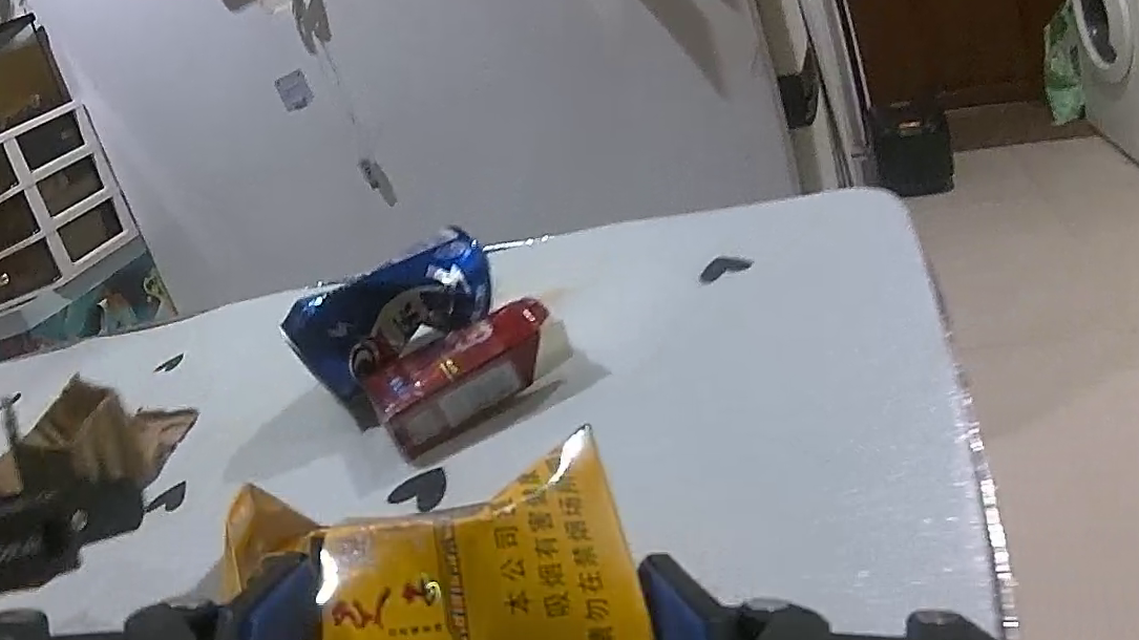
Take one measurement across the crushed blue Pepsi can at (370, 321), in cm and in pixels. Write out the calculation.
Real span ≈ 10.4 cm
Endpoints: (305, 364), (482, 248)
Span in pixels = √((482 - 305)² + (364 - 248)²) = 212 px
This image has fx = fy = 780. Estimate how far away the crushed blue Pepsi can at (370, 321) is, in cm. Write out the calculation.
Distance = focal length · real span / span in pixels = 780 · 10.4 / 212 = 38.3 cm
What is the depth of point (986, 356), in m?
1.360
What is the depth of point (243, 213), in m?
1.271
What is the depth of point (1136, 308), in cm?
125.6
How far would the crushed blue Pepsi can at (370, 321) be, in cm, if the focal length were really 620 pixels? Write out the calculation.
Distance = focal length · real span / span in pixels = 620 · 10.4 / 212 = 30.4 cm
